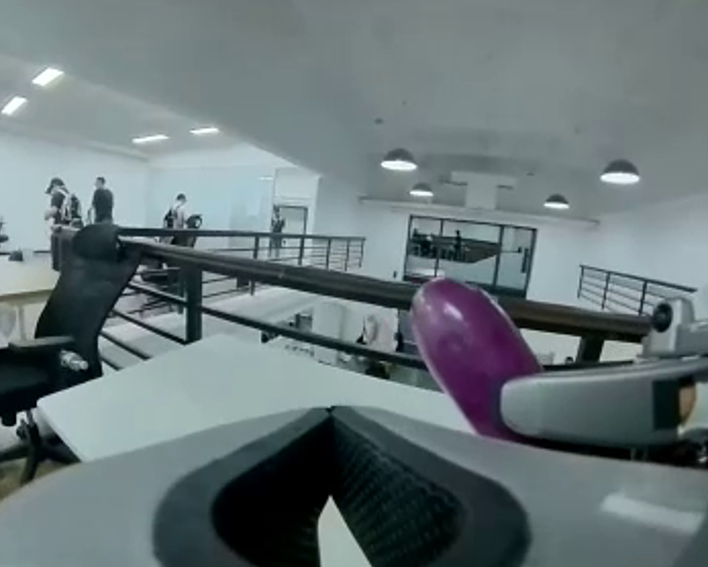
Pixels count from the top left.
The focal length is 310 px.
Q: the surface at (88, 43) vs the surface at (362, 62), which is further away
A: surface at (362, 62)
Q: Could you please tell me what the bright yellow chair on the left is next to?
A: The chair is black, and it's next to a white table.
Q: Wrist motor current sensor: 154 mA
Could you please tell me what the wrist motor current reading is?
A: It is 154 mA.
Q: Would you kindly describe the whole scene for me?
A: This is a bright indoor space with white walls, seen from an upper level beside a dark metal railing. Several people are in the background on the left, and lamps hang from the ceiling. In the foreground there are white surfaces, a black office chair, a shiny purple object and parts of robotic equipment.
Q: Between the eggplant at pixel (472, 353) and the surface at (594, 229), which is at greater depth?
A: surface at (594, 229)
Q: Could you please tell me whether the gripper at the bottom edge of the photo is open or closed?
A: The gripper looks almost closed, with its finger tips meeting and nothing visible between them.
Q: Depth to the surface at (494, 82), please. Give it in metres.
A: 3.48
